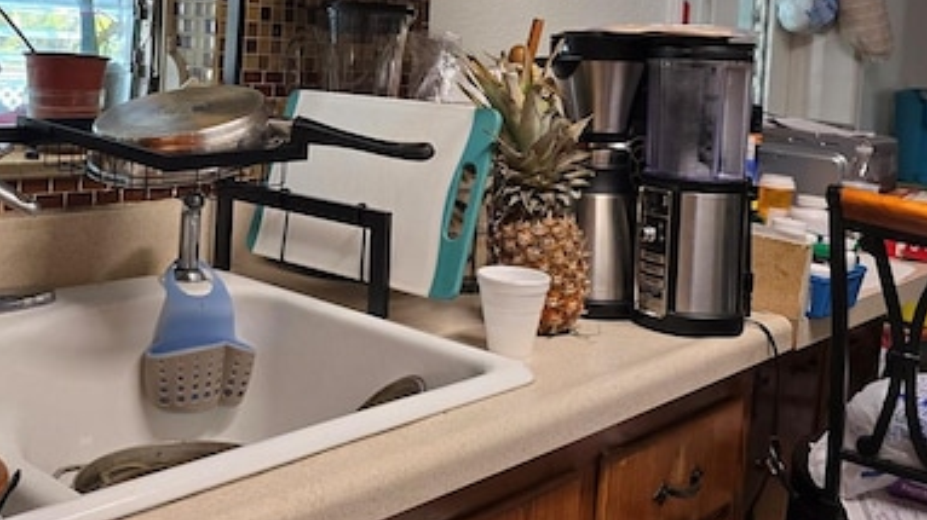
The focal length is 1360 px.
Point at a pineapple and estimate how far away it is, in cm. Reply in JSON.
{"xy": [536, 182], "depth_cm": 158.1}
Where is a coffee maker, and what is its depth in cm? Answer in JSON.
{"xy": [695, 185], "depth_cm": 163.6}
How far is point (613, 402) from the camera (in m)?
1.370
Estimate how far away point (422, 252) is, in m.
1.533
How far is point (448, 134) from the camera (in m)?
1.544
